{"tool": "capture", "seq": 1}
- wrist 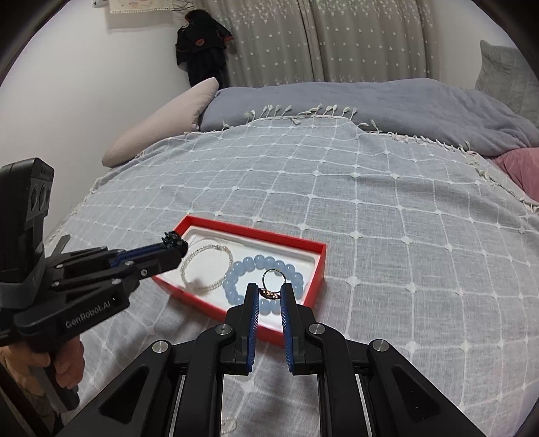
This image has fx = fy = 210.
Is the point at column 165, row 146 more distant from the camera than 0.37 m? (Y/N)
Y
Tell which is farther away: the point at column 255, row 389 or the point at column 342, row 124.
The point at column 342, row 124
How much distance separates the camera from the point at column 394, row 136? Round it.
0.45 m
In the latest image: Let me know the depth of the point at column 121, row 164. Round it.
0.75 m
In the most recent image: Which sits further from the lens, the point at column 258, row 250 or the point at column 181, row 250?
The point at column 258, row 250
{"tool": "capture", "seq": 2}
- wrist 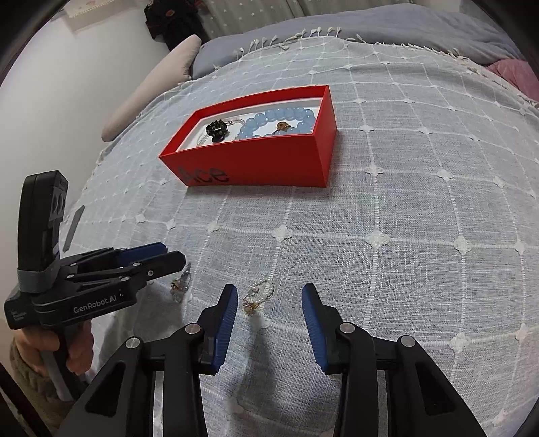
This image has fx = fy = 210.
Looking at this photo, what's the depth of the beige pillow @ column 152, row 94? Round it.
0.62 m
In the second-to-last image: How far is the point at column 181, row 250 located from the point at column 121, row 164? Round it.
0.92 m
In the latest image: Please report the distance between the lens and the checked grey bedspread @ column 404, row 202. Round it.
0.14 m
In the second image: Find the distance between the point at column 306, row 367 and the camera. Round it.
0.11 m
